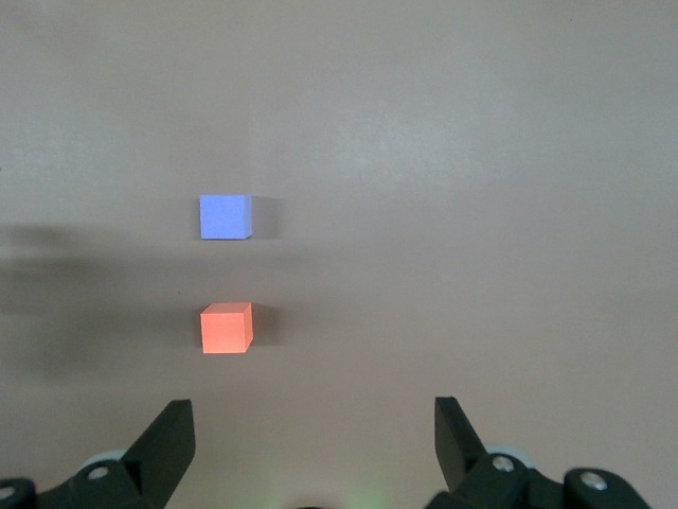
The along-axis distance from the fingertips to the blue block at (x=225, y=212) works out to 0.417 metres.
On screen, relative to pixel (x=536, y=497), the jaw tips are higher.
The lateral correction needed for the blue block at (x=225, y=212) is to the left.
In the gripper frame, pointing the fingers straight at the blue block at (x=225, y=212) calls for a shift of 0.147 metres left and 0.073 metres up.
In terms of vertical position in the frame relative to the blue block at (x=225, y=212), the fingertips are further down.
